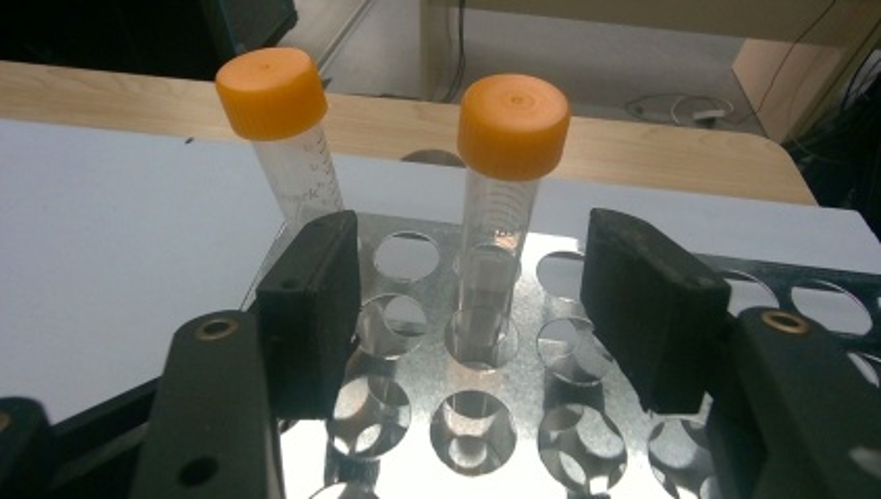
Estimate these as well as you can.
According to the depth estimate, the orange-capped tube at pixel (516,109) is 83 millimeters from the camera.
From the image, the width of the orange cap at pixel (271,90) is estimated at 20 millimeters.
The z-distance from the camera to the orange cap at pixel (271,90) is 89 millimeters.
